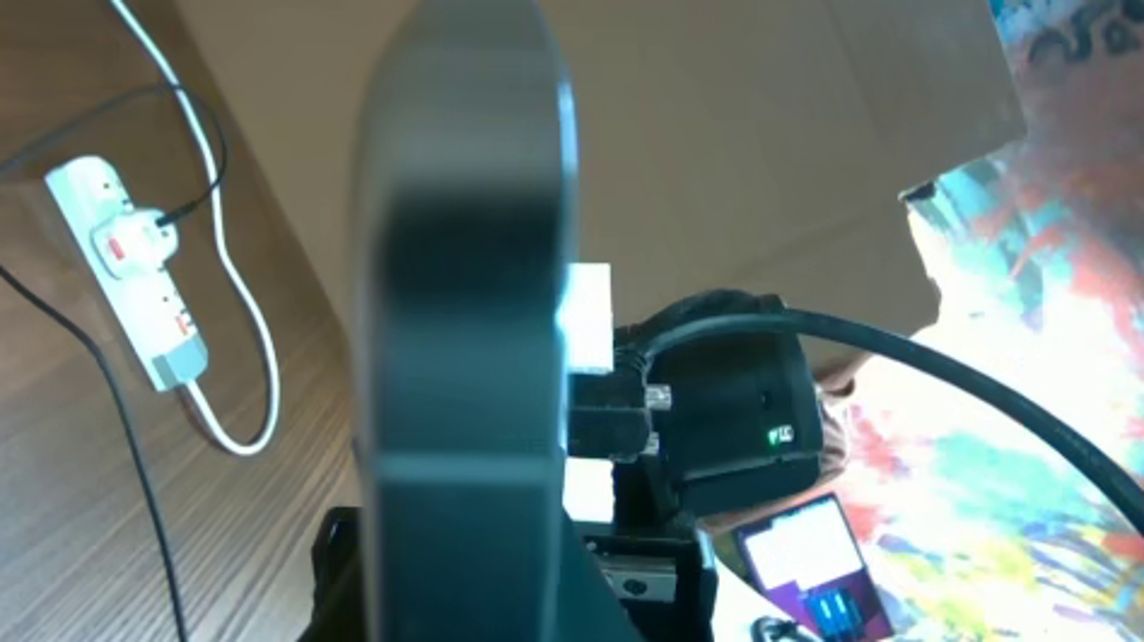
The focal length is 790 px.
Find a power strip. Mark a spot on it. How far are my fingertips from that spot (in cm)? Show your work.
Where the fingertips would meet: pixel (476, 525), depth ~ 9.5 cm
Power strip: pixel (126, 244), depth ~ 62.3 cm
Forward = object depth - fingertip depth = 62.3 - 9.5 = 52.8 cm
Right of the fingertips ~ -28.4 cm
Down from the fingertips ~ -3.6 cm
Total distance = sqrt(forward**2 + right**2 + down**2) = sqrt(52.8**2 + (-28.4)**2 + (-3.6)**2) = 60.1 cm
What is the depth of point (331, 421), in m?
0.87
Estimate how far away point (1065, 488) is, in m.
2.20
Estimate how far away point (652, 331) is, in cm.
26.0
